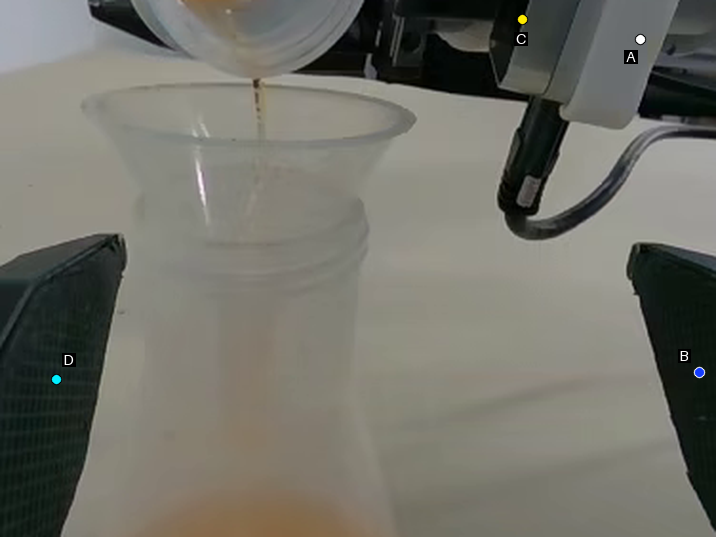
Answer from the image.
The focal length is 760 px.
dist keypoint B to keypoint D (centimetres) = 7
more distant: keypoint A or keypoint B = keypoint A
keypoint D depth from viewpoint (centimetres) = 8
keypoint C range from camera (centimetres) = 16
